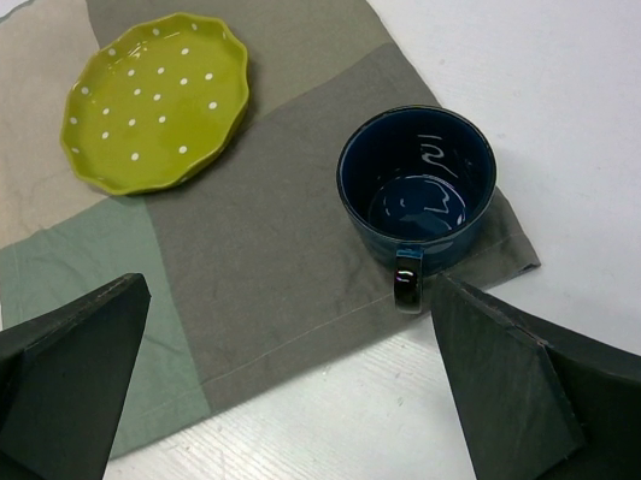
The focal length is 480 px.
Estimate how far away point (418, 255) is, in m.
0.261
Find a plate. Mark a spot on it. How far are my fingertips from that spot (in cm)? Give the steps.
Where the fingertips would meet: at (286, 283), depth ≈ 14.9 cm
Plate: at (158, 104), depth ≈ 45.1 cm
Forward = object depth − fingertip depth = 45.1 − 14.9 = 30.2 cm
Right of the fingertips ≈ -12.2 cm
Down from the fingertips ≈ -12.9 cm
Total distance = √(forward² + right² + down²) = √(30.2² + (-12.2)² + (-12.9)²) = 35.0 cm
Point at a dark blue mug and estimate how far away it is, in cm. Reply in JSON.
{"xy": [417, 167], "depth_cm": 34.0}
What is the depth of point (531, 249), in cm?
31.1
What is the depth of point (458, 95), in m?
0.374
